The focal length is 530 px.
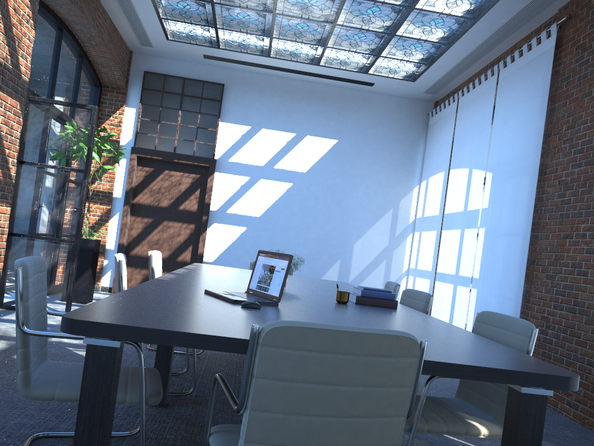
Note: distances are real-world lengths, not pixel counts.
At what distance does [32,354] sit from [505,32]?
241 inches

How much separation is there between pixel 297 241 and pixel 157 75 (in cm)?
360

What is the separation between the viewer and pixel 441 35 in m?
6.68

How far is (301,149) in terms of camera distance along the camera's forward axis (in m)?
9.06

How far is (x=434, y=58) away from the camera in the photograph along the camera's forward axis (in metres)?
7.43

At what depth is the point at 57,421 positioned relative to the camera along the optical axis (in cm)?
287

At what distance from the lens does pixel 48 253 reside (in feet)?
20.0

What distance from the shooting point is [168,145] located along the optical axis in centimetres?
880

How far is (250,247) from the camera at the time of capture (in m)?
8.92

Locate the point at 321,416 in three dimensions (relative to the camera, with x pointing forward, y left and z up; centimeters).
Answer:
(150, -7, -56)

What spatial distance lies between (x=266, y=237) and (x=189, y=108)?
2506mm

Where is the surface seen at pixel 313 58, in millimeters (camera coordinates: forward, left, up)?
(8068, -243, 2484)

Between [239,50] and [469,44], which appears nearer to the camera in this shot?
[469,44]

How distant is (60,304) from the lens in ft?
20.0

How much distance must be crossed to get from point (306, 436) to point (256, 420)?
0.16 m

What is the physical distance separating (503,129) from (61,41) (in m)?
5.70

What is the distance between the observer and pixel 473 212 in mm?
6817

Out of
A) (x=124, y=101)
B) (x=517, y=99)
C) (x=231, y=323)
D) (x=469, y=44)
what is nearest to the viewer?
(x=231, y=323)

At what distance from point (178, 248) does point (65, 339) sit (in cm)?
405

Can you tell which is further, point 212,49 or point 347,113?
point 347,113

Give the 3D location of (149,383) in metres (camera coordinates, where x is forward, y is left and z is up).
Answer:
(2.45, 0.69, -0.76)

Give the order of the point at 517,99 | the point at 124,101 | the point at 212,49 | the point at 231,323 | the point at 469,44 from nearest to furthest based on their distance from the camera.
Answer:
the point at 231,323 < the point at 517,99 < the point at 469,44 < the point at 212,49 < the point at 124,101

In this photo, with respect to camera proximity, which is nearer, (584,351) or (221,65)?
(584,351)
